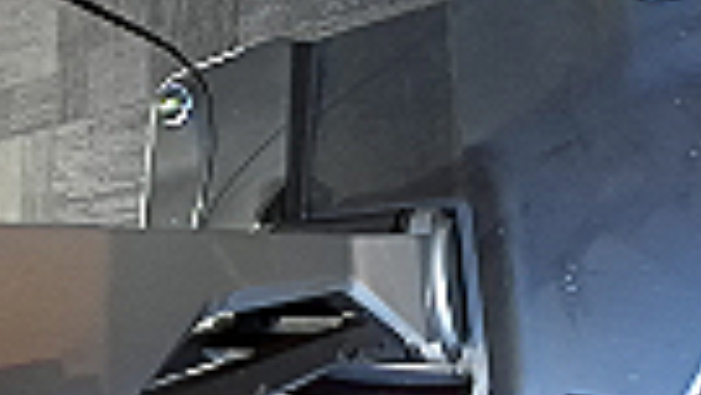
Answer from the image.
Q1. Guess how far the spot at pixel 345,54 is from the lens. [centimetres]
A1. 55.2 cm

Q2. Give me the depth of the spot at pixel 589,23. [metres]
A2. 0.395 m

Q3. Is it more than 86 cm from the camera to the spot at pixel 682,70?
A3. No

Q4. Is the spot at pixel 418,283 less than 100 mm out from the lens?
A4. No

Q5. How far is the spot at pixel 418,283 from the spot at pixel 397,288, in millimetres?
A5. 26 mm

